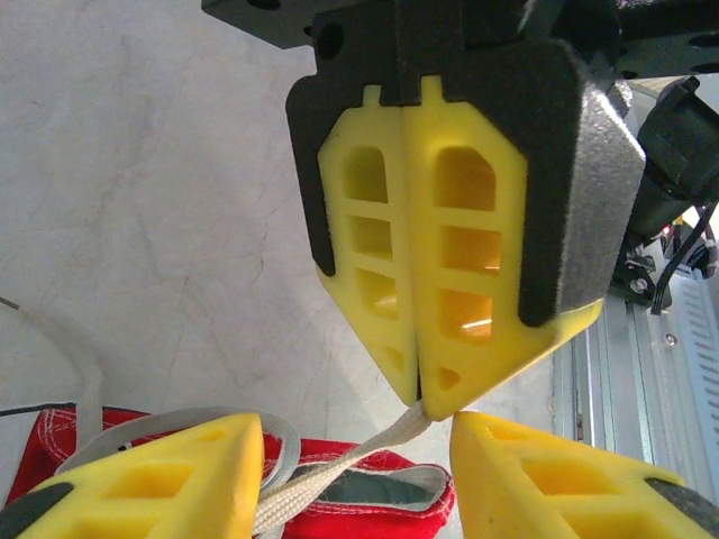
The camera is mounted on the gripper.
point (661, 52) camera depth:
0.082 meters
3D dist point (661, 52) to point (573, 462):
0.076 meters
distance camera to point (573, 462):
0.071 meters
farther object (point (164, 320) | point (448, 492)):
point (164, 320)
